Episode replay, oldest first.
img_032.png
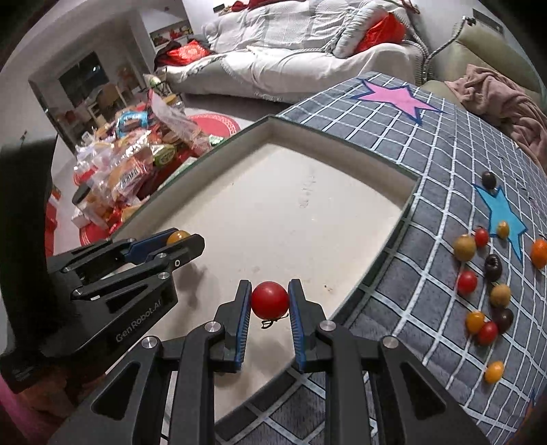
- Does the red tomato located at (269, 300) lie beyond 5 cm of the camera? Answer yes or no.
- yes
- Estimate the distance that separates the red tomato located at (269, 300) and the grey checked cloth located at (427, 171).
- 25.3 cm
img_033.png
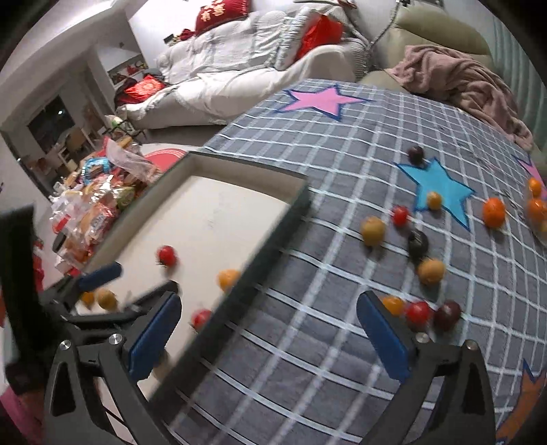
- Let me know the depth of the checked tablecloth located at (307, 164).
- 27.0 cm
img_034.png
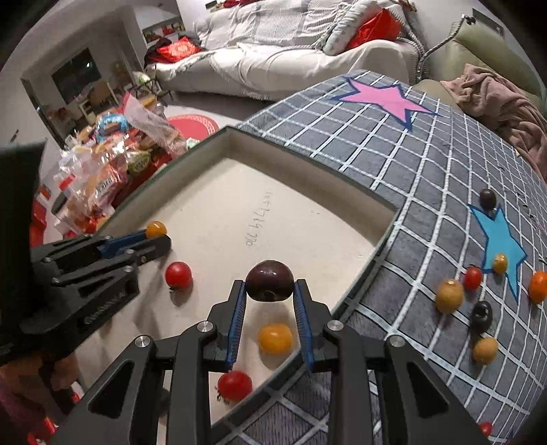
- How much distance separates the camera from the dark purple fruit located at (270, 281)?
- 11.4 cm
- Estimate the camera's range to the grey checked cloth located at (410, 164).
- 20.2 cm
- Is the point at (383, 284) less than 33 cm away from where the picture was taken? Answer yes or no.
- yes
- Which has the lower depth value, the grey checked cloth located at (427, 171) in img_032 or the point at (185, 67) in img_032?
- the grey checked cloth located at (427, 171) in img_032
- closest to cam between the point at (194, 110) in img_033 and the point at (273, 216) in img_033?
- the point at (273, 216) in img_033
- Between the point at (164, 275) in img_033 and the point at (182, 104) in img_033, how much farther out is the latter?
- 109.4 cm
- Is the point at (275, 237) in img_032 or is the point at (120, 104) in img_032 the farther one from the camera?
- the point at (120, 104) in img_032
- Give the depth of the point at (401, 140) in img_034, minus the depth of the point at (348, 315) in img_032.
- 8.1 cm
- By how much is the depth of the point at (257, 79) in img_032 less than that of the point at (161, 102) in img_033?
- 33.6 cm
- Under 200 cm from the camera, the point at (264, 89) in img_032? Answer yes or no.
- yes
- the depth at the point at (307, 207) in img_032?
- 20.1 cm
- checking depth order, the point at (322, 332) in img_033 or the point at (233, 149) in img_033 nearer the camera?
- the point at (322, 332) in img_033
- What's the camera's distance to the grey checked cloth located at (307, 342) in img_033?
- 15.0 cm
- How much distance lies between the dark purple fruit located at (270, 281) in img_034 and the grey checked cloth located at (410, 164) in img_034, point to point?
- 22.2 cm
